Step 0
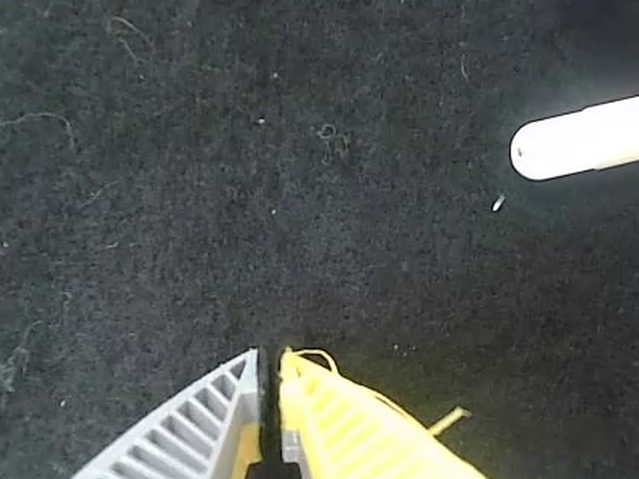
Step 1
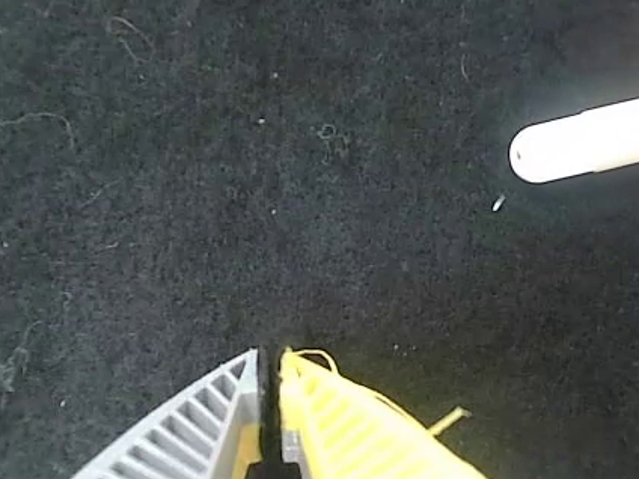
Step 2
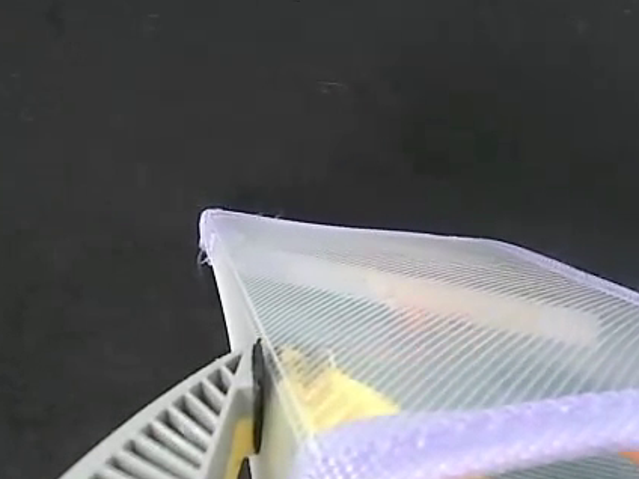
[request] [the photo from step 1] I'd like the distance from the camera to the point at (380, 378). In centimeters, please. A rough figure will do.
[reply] It's 15 centimeters away.
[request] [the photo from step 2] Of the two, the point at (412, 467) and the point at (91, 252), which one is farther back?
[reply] The point at (91, 252) is further away.
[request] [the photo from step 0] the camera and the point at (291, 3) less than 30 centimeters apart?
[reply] Yes.
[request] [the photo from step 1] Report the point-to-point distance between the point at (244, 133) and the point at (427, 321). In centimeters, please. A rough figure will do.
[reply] 6 centimeters or so.
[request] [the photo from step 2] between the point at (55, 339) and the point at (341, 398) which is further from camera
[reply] The more distant is the point at (55, 339).
